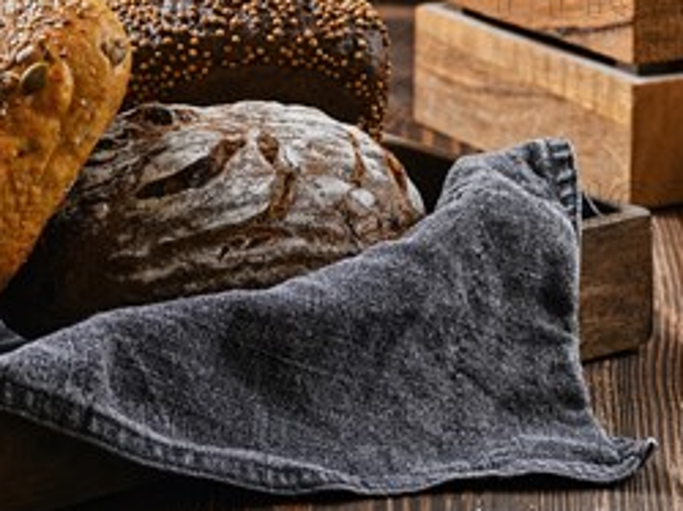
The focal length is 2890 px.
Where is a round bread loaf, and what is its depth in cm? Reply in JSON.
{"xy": [206, 211], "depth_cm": 129.8}
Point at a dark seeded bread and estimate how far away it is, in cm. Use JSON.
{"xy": [255, 42], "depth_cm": 146.2}
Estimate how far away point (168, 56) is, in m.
1.459
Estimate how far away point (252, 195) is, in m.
1.306
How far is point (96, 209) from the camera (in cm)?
129.6
